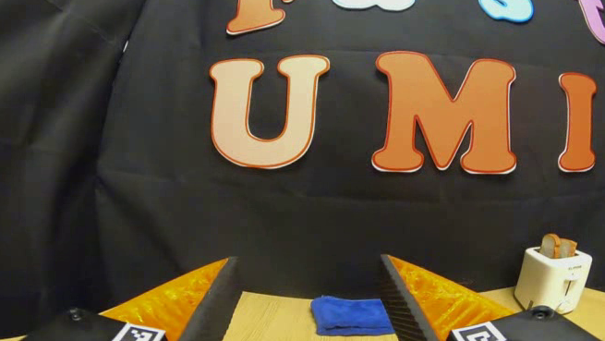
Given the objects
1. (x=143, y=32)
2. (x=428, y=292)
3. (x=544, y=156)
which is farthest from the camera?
(x=143, y=32)

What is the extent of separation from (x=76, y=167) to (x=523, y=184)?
3.442 feet

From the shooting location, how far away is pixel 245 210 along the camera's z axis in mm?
685

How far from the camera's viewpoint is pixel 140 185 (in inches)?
26.59

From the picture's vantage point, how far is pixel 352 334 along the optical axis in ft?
1.64

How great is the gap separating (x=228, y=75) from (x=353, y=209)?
1.538 ft

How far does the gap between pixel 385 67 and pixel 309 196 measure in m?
0.38

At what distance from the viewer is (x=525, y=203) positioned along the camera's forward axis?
0.55 metres

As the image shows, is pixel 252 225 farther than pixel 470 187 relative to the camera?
Yes

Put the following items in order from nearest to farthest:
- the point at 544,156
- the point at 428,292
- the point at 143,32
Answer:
1. the point at 428,292
2. the point at 544,156
3. the point at 143,32

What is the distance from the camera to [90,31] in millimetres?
524

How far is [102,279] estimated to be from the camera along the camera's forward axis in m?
0.64

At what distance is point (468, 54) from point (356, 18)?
301mm

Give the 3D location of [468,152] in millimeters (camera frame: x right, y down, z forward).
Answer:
(373, -38, 589)

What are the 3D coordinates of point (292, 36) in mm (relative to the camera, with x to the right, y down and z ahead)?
(-27, -376, 664)

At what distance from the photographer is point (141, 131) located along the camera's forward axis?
0.67 m

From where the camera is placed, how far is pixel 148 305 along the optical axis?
0.312 feet

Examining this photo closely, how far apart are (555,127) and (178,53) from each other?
1016 mm

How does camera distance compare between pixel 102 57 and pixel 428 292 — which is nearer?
pixel 428 292

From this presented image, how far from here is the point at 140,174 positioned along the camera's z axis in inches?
26.54

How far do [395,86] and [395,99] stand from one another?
3.5 cm

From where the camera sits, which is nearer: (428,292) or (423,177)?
(428,292)

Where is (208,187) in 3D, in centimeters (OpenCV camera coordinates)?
(-22.6, 4.9, 68.7)
